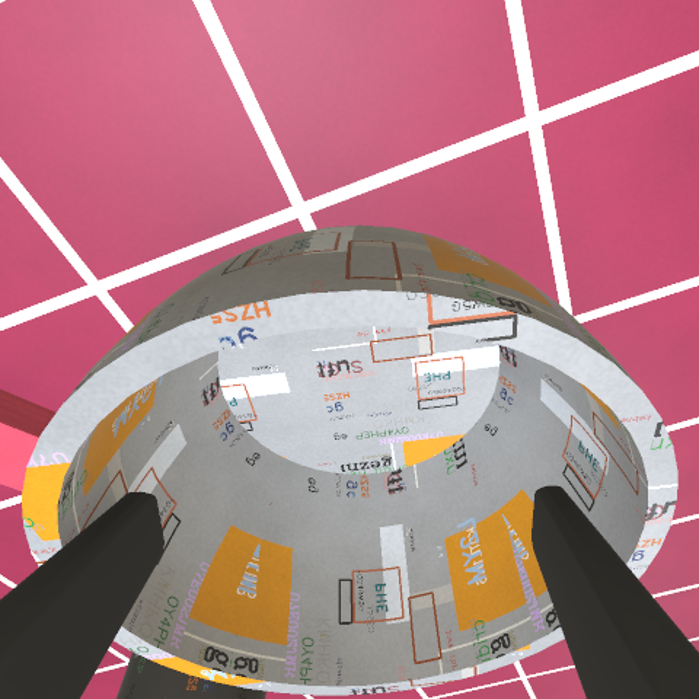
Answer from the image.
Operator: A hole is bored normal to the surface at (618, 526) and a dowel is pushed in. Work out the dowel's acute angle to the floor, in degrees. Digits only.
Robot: 2
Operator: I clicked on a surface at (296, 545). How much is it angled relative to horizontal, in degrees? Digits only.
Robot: 73
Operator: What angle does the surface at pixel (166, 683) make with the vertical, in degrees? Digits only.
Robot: 0
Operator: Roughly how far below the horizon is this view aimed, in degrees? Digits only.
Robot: 55
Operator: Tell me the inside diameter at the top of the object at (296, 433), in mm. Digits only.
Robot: 102
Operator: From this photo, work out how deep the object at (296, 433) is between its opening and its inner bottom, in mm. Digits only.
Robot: 54
